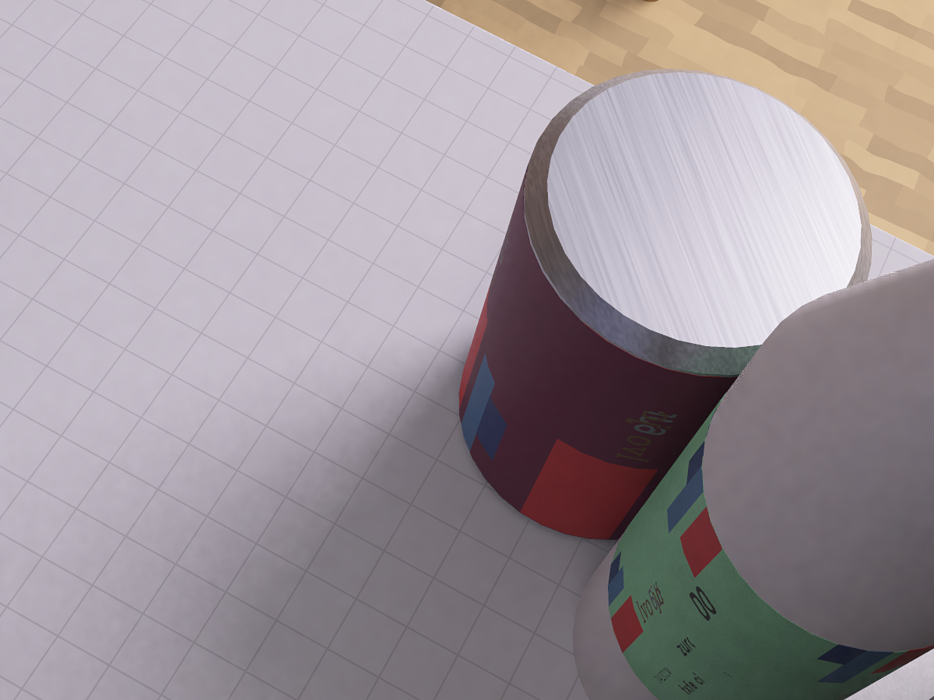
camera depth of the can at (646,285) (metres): 0.273
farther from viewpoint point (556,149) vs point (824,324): point (556,149)
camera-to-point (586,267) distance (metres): 0.273
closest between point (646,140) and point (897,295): point (897,295)
